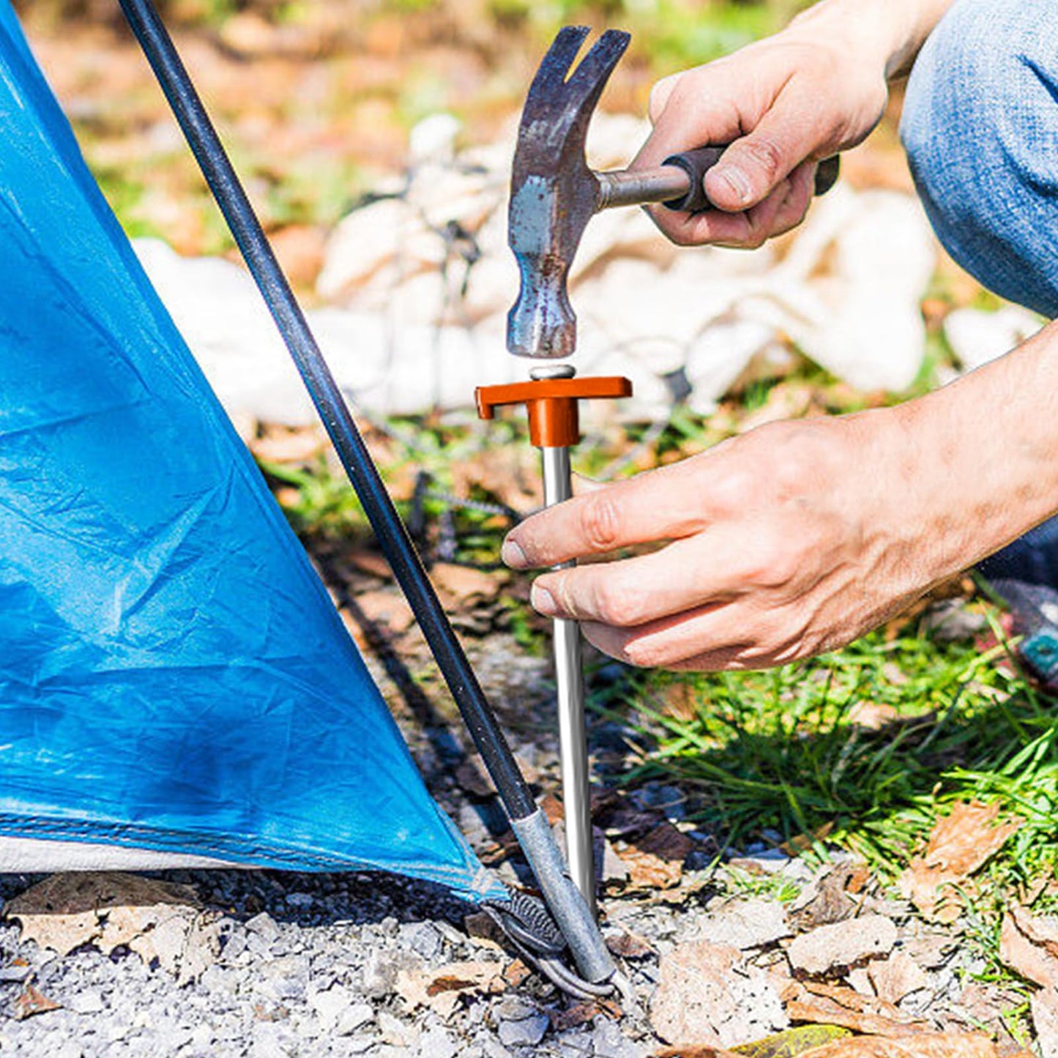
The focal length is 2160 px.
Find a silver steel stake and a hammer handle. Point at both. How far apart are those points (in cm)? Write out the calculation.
Silver steel stake: pixel (572, 686), depth ≈ 88.6 cm
Hammer handle: pixel (682, 181), depth ≈ 89.7 cm
Offset across the image ≈ 21.4 cm
Depth offset = 89.7 - 88.6 = 1.1 cm
Total distance = sqrt(offset across the image^2 + depth offset^2) = sqrt(21.4^2 + 1.1^2) = 21.4 cm
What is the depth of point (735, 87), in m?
0.968
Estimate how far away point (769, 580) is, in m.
0.774
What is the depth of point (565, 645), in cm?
87.6
